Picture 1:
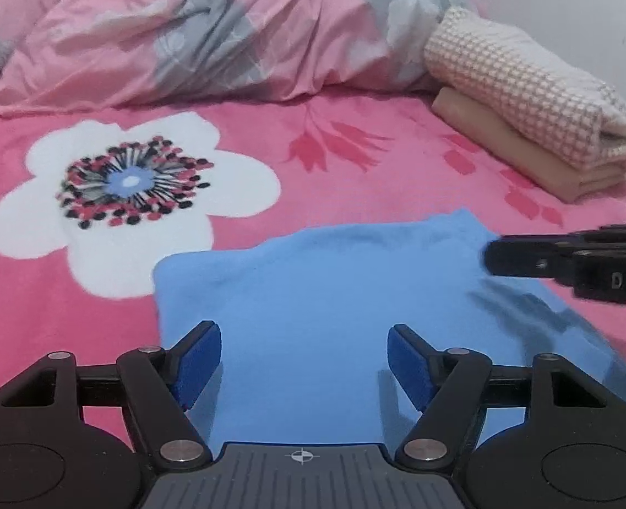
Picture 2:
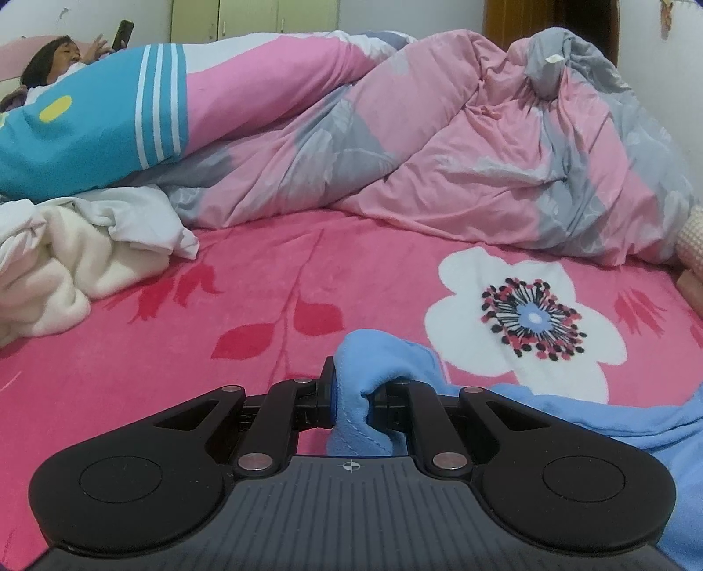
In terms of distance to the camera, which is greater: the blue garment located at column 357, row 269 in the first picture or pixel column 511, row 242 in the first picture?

the blue garment located at column 357, row 269 in the first picture

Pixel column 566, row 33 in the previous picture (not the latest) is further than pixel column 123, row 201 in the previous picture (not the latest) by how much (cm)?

74.2cm

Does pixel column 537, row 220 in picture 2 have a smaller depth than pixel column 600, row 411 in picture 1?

no

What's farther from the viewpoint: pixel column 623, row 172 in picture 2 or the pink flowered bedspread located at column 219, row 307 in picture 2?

pixel column 623, row 172 in picture 2

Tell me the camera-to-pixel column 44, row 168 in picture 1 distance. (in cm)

30.1cm

